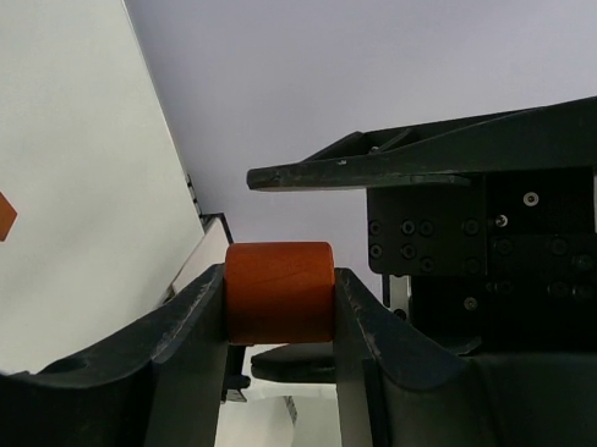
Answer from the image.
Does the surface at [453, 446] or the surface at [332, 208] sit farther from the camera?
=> The surface at [332, 208].
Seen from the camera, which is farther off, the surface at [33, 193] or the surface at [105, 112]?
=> The surface at [105, 112].
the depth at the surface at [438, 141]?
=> About 144 mm.
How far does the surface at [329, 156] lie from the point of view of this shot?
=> About 171 mm.
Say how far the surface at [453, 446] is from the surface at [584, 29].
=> About 650 mm.
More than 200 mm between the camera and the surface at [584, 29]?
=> Yes.
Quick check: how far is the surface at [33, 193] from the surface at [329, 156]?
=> About 386 mm.
